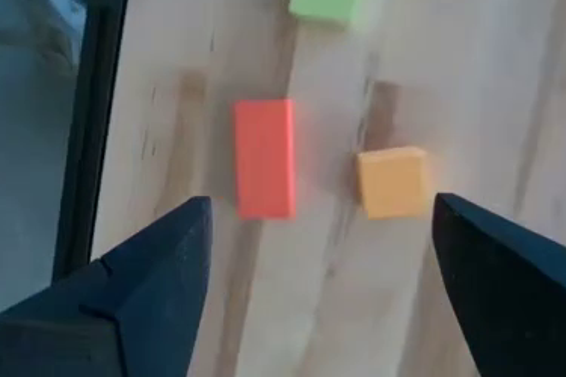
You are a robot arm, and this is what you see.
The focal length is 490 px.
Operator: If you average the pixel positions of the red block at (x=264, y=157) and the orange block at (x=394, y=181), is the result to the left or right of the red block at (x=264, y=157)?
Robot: Right.
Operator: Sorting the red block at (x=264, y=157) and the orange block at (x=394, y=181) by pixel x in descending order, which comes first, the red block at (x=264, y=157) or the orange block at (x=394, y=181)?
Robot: The orange block.
